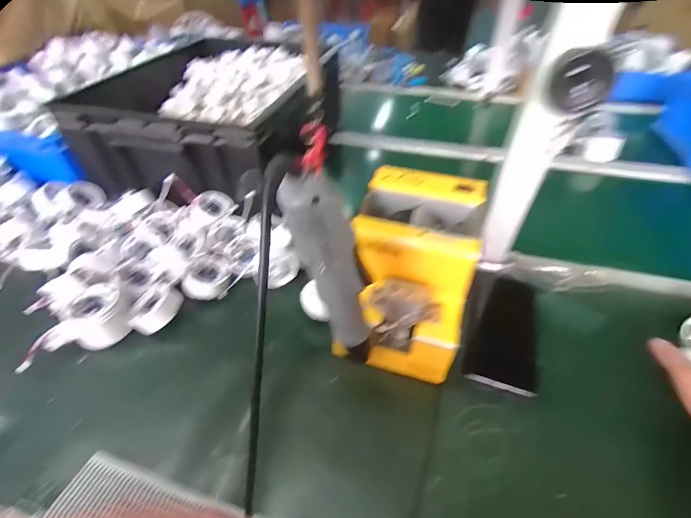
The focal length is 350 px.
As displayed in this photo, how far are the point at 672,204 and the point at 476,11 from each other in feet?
6.560

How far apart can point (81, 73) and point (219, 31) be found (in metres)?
0.680

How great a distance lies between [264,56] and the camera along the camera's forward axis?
28.92 inches

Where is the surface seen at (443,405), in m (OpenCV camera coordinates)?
(0.100, 0.150, 0.357)

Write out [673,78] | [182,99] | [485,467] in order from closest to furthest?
[485,467] → [182,99] → [673,78]

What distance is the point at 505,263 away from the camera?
1.615ft

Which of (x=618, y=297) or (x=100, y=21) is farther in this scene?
(x=100, y=21)

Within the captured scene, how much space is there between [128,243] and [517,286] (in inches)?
21.72

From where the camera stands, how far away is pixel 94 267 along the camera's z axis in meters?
0.466

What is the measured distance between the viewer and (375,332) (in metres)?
0.340

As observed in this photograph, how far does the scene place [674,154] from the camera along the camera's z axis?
2.539 ft

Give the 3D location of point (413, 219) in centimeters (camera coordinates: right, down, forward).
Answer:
(7.5, -4.3, 38.2)

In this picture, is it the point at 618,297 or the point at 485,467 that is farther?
the point at 618,297

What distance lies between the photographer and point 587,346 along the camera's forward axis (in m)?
0.406

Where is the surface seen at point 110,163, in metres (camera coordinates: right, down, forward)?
(-0.380, -0.154, 0.562)

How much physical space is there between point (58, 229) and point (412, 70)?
102.0 cm

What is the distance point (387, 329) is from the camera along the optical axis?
0.341 metres

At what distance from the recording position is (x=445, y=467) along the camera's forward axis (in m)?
0.321

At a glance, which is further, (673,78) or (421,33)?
(421,33)

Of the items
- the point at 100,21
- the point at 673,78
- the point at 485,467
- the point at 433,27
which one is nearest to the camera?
the point at 485,467

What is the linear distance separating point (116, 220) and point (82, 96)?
193 millimetres

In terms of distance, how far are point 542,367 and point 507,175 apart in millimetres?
224

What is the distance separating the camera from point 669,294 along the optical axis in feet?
1.436
